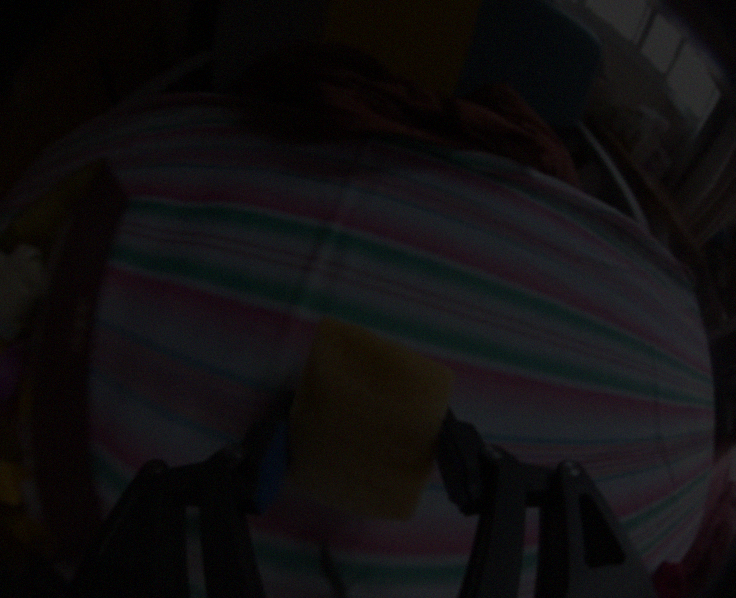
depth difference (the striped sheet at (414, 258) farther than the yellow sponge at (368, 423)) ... 8.7 cm.
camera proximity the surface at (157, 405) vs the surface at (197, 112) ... The surface at (157, 405).
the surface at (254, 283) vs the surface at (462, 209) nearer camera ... The surface at (254, 283).
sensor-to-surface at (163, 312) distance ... 14.0 cm.
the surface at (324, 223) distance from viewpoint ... 17.9 cm.
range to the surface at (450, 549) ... 11.1 cm.
